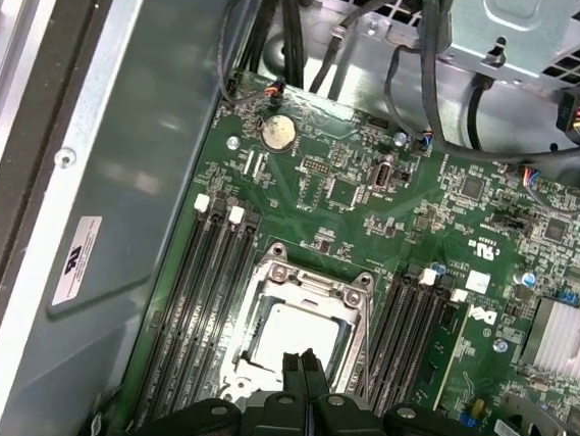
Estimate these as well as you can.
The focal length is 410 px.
Is the case wall at (149, 182) further back in the scene than the cover at (306, 280)?
nope
Tell me how far it is between the square chip at (300, 333) and the case wall at (149, 182).
12.2 centimetres
Please tell me the depth of the square chip at (300, 333) as seen from the camera.
23.4 centimetres
Quick one: depth of the spot at pixel (403, 132)?
24.8 centimetres
Please tell me the depth of the spot at pixel (309, 143) as seen from the camera.
24.5 centimetres
Work out how far the spot at pixel (264, 212) is from the camera's viewpoint.
24.3 centimetres
What's the distance from my viewpoint to the spot at pixel (313, 66)?
26.3 centimetres
